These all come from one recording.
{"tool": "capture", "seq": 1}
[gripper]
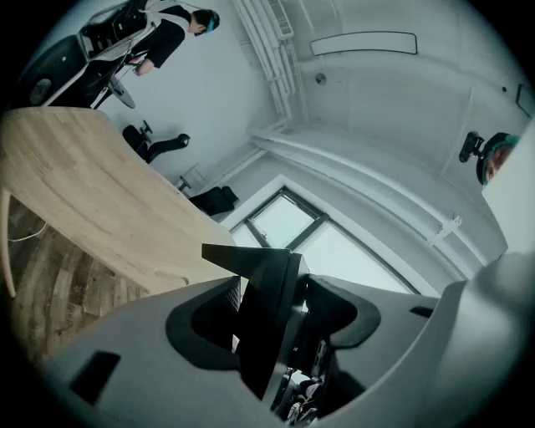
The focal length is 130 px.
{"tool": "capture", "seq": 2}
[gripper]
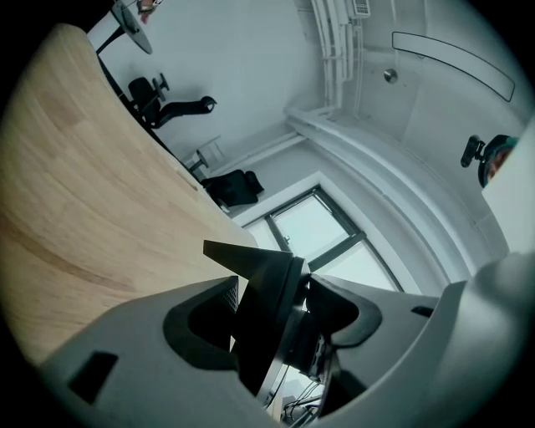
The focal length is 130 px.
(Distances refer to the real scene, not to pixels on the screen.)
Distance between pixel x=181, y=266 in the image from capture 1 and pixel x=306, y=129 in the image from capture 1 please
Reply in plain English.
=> 10.0 feet
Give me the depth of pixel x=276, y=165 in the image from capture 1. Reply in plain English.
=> I'd say 7.3 feet.
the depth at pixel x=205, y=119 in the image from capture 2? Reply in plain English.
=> About 4.7 feet.
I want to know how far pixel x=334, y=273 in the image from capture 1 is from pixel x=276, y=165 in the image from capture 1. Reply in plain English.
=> I get 6.3 feet.
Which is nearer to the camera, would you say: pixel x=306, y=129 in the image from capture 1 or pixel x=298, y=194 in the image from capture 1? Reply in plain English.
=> Pixel x=298, y=194 in the image from capture 1, it seems.
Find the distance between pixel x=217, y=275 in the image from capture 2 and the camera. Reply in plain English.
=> Its depth is about 1.0 feet.
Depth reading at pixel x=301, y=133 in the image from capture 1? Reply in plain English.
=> Around 7.6 feet.
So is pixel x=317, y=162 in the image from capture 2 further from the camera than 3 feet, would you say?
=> Yes
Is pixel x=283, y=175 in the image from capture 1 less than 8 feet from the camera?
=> Yes
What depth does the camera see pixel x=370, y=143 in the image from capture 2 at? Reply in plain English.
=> Somewhere near 3.1 feet.
